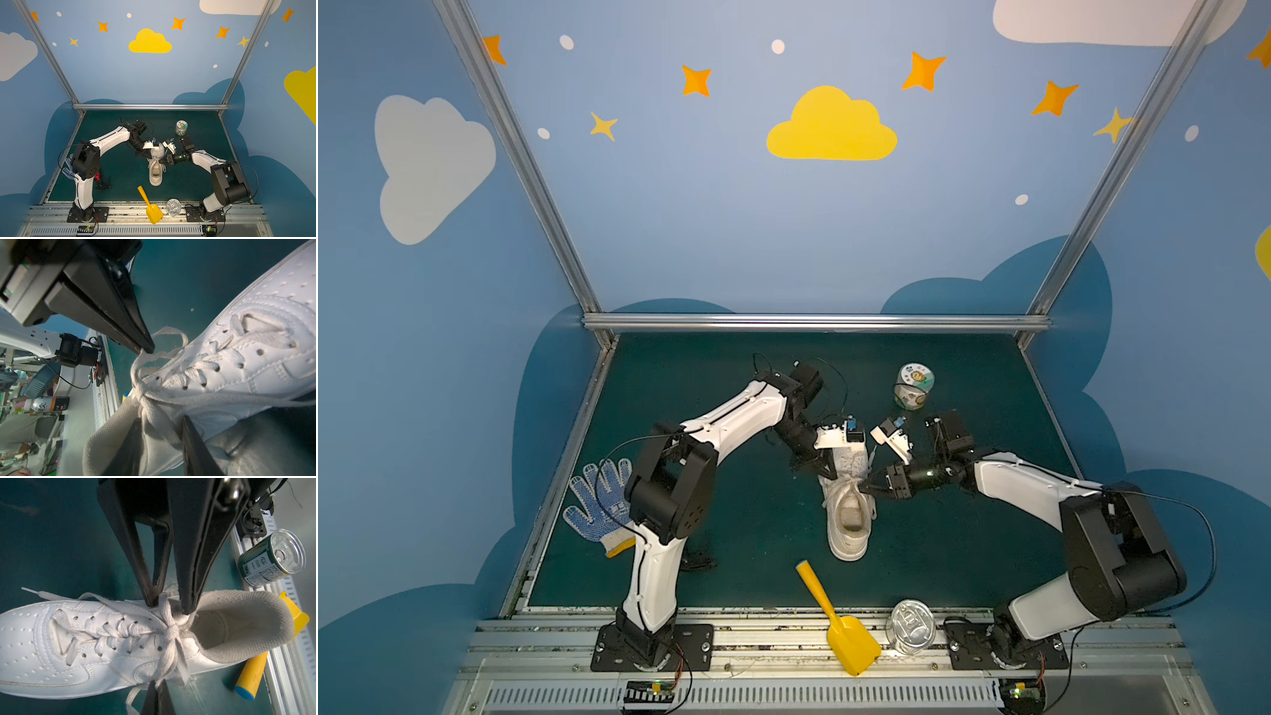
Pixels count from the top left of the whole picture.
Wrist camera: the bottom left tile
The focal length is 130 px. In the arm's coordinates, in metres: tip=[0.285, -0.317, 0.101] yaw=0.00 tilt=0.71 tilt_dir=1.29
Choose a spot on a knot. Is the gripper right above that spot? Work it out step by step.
Knot: at (172, 629)
Where the gripper would land: (151, 678)
Gap right in the image: about 0.008 m
Gap up in the image: about 0.036 m
Image right, in the arm's axes = (cos(yaw), sin(yaw)) = (cos(0.00), sin(0.00)) = (1.000, 0.000)
Image up, in the arm's axes = (-sin(yaw), cos(yaw)) = (0.000, 1.000)
Move = gap right * image right + gap up * image up = 0.008 * (1.000, 0.000) + 0.036 * (0.000, 1.000) = (0.008, 0.036) m
New position = tip + move = (0.285, -0.317) + (0.008, 0.036) = (0.293, -0.281) m
Length of the move = sqrt(0.008^2 + 0.036^2) = 0.037 m
Lined up (within 0.02 m)? 0.037 >= 0.02, so no
